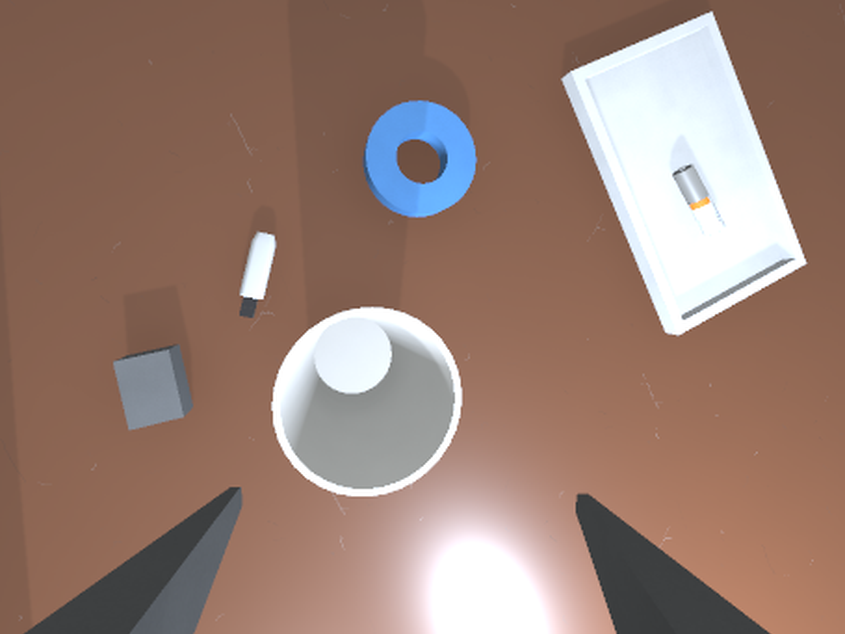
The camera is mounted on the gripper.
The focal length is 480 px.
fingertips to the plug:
7.7 in
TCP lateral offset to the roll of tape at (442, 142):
right 0.7 in
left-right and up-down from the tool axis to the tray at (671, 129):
right 7.2 in, up 3.9 in
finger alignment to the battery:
right 7.8 in, up 2.1 in
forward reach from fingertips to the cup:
6.1 in
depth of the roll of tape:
11.6 in
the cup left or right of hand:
left
